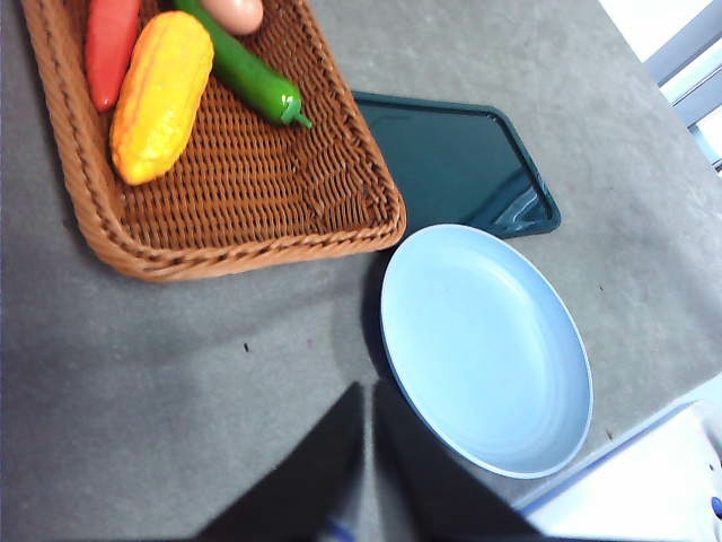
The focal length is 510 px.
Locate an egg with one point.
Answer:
(235, 10)

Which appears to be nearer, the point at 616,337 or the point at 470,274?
the point at 470,274

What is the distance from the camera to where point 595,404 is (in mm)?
454

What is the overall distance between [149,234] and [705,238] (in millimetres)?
752

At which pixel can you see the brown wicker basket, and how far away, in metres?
(254, 250), 0.276 metres

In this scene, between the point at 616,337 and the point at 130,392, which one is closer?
the point at 130,392

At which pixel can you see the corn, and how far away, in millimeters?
[163,95], 303 millimeters

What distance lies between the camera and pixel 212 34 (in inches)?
14.99

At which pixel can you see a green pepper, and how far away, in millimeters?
(243, 73), 375 millimeters

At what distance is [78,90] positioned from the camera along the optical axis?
28.3 cm

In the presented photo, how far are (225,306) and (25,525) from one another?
14.6 centimetres

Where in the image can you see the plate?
[486,344]

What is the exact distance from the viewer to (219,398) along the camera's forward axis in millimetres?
295

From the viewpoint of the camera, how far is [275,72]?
37.7 centimetres

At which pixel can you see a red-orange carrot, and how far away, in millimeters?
(112, 44), 325 millimeters

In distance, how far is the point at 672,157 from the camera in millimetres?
830

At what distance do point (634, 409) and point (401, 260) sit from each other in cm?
27.1

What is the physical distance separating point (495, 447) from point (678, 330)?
1.116 feet

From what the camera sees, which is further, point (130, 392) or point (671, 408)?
point (671, 408)

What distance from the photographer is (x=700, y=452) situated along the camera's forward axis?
0.49 metres

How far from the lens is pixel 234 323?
1.049 feet

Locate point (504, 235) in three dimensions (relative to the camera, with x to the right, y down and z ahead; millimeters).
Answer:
(132, -35, 499)

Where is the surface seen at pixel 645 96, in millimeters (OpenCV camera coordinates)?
(486, -308, 906)
